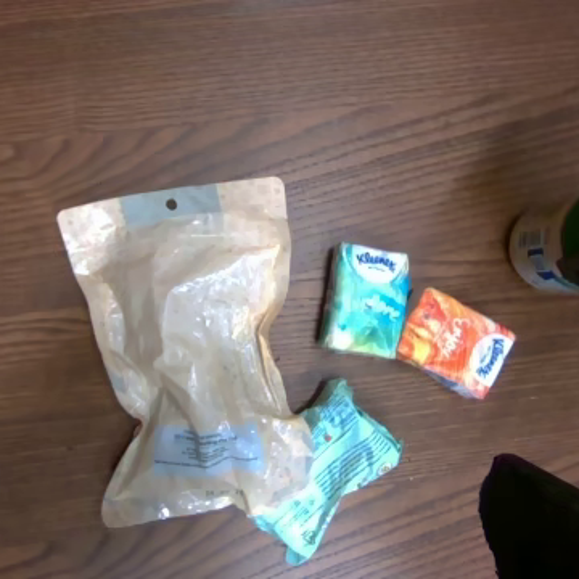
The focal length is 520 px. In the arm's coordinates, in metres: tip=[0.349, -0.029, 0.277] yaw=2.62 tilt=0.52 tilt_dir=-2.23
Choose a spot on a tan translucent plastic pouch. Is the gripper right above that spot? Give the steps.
Tan translucent plastic pouch: pixel (192, 346)
Spot straight below the gripper: (201, 367)
Gap right in the image ≈ -0.005 m
Gap up in the image ≈ 0.013 m
Image right, in the arm's axes = (cos(yaw), sin(yaw)) = (cos(2.62), sin(2.62)) = (-0.867, 0.498)
Image up, in the arm's axes = (-sin(yaw), cos(yaw)) = (-0.498, -0.867)
Move = gap right × image right + gap up × image up = -0.005 × (-0.867, 0.498) + 0.013 × (-0.498, -0.867) = (-0.002, -0.014) m
Target = tip + move = (0.349, -0.029) + (-0.002, -0.014) = (0.347, -0.043) m
Length of the move = √((-0.002)² + (-0.014)²) = 0.014 m
Lined up (within 0.02 m)? 0.014 < 0.02, so yes
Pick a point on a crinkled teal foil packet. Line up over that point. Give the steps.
Crinkled teal foil packet: pixel (336, 467)
Spot straight below the gripper: (201, 367)
Gap right in the image ≈ 0.094 m
Gap up in the image ≈ -0.068 m
Image right, in the arm's axes = (cos(yaw), sin(yaw)) = (cos(2.62), sin(2.62)) = (-0.867, 0.498)
Image up, in the arm's axes = (-sin(yaw), cos(yaw)) = (-0.498, -0.867)
Move = gap right × image right + gap up × image up = 0.094 × (-0.867, 0.498) + (-0.068) × (-0.498, -0.867) = (-0.048, 0.106) m
Target = tip + move = (0.349, -0.029) + (-0.048, 0.106) = (0.301, 0.077) m
Length of the move = √((-0.048)² + 0.106²) = 0.116 m
Lined up already (within 0.02 m)? 0.116 ≥ 0.02, so no
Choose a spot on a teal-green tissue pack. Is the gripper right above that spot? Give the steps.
Teal-green tissue pack: pixel (365, 298)
Spot straight below the gripper: (201, 367)
Gap right in the image ≈ 0.113 m
Gap up in the image ≈ 0.046 m
Image right, in the arm's axes = (cos(yaw), sin(yaw)) = (cos(2.62), sin(2.62)) = (-0.867, 0.498)
Image up, in the arm's axes = (-sin(yaw), cos(yaw)) = (-0.498, -0.867)
Move = gap right × image right + gap up × image up = 0.113 × (-0.867, 0.498) + 0.046 × (-0.498, -0.867) = (-0.121, 0.016) m
Target = tip + move = (0.349, -0.029) + (-0.121, 0.016) = (0.228, -0.013) m
Length of the move = √((-0.121)² + 0.016²) = 0.122 m
Lined up (within 0.02 m)? 0.122 ≥ 0.02, so no
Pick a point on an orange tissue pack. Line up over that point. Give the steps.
Orange tissue pack: pixel (457, 341)
Spot straight below the gripper: (201, 367)
Gap right in the image ≈ 0.180 m
Gap up in the image ≈ 0.017 m
Image right, in the arm's axes = (cos(yaw), sin(yaw)) = (cos(2.62), sin(2.62)) = (-0.867, 0.498)
Image up, in the arm's axes = (-sin(yaw), cos(yaw)) = (-0.498, -0.867)
Move = gap right × image right + gap up × image up = 0.180 × (-0.867, 0.498) + 0.017 × (-0.498, -0.867) = (-0.165, 0.075) m
Target = tip + move = (0.349, -0.029) + (-0.165, 0.075) = (0.184, 0.046) m
Length of the move = √((-0.165)² + 0.075²) = 0.181 m
Lined up already (within 0.02 m)? 0.181 ≥ 0.02, so no
